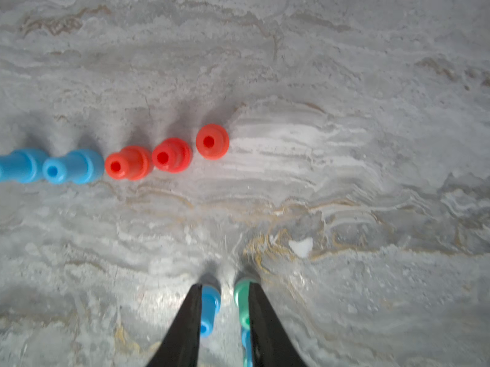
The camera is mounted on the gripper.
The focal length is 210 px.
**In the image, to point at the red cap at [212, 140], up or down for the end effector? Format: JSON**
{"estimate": "up"}

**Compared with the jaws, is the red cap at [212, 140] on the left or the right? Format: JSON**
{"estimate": "left"}

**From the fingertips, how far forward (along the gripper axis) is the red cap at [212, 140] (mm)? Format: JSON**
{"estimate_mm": 74}

